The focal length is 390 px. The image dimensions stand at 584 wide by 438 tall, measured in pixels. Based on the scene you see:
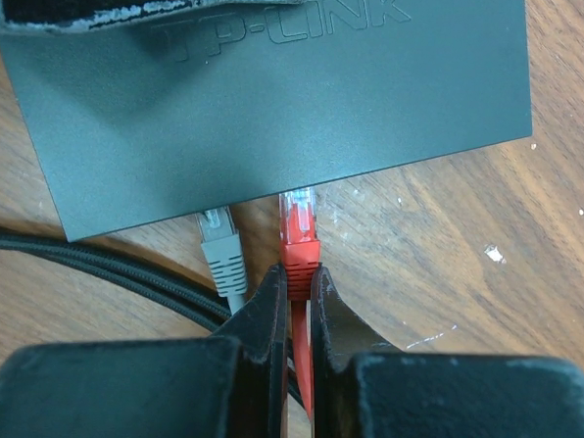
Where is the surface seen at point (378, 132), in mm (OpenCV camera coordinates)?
(27, -27, 121)

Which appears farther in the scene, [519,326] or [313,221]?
[519,326]

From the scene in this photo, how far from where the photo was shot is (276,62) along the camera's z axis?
0.113 metres

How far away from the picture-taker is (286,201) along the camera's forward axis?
0.132 m

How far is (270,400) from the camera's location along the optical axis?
5.5 cm

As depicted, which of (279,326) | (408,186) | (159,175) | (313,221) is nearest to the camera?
(279,326)

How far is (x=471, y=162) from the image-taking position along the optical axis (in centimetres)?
15.9

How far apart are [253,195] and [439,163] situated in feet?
0.272

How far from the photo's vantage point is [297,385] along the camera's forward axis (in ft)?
0.526

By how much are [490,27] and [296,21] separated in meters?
0.064

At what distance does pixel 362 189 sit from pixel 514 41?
0.072 m

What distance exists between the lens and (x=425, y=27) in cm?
11.9

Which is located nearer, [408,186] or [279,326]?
[279,326]

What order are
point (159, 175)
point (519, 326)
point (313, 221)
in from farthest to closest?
point (519, 326) → point (313, 221) → point (159, 175)

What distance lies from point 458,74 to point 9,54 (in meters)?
0.130

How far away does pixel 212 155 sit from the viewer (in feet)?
0.378

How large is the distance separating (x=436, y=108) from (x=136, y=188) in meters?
0.097

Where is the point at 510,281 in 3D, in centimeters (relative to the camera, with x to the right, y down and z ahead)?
(10.1, 2.9, 17.3)

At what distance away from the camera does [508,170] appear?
0.532 feet

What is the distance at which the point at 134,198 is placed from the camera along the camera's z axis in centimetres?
11.5

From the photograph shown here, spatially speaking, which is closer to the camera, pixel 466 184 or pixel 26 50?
pixel 26 50

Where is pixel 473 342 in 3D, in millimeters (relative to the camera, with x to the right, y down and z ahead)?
(85, 58, 177)

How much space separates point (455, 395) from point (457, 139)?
11.3 centimetres
